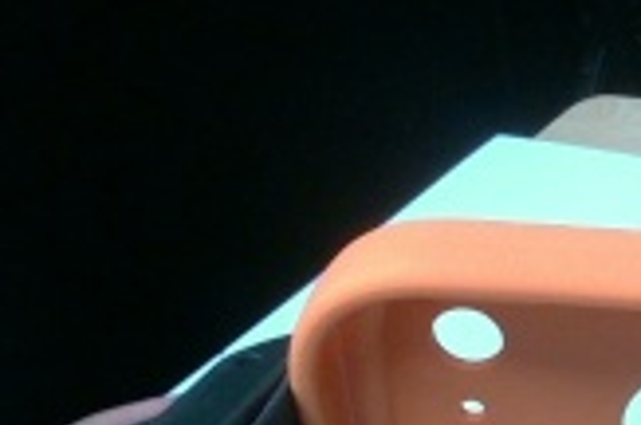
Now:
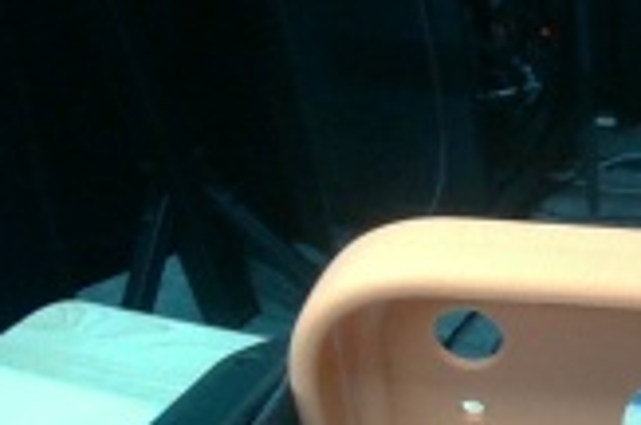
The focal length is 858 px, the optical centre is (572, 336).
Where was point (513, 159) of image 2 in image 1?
out of view
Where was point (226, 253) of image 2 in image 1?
out of view
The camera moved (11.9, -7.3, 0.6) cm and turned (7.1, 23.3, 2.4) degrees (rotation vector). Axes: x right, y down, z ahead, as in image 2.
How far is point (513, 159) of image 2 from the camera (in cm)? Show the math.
In image 1: out of view, so can't triangulate
Estimated depth: about 182.7 cm
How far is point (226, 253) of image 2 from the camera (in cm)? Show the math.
In image 1: out of view, so can't triangulate
Estimated depth: about 159.4 cm
